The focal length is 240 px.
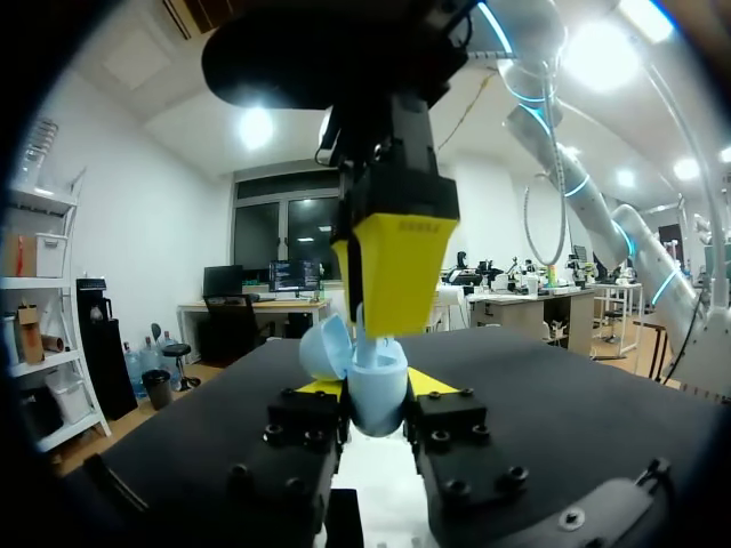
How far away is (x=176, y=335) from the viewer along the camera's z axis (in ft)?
5.959

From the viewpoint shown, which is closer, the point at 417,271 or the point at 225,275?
the point at 417,271

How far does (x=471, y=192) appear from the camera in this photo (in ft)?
8.641

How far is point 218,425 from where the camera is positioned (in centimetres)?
19.4

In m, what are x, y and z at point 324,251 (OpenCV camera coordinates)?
(-0.628, -0.334, 2.884)

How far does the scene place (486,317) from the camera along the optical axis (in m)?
1.587

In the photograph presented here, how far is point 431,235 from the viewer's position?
6.1cm

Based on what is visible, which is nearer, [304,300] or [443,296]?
[443,296]

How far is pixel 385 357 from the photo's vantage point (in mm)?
83

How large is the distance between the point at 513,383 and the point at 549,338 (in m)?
1.569

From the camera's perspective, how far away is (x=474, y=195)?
8.645 feet

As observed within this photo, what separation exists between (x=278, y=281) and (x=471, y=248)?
2.160 meters

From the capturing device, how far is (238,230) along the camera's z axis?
2850mm

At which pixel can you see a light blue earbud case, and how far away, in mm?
(378, 378), 75 mm

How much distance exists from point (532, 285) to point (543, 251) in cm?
177.8

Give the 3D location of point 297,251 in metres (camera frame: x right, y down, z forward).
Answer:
(-0.982, -0.341, 2.876)

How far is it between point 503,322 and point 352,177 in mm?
1531

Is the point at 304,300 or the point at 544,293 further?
the point at 304,300
